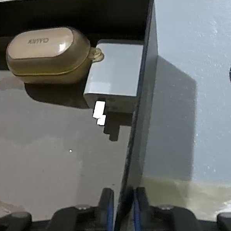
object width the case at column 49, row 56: 0.044 m
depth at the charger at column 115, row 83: 0.201 m
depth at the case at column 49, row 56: 0.201 m
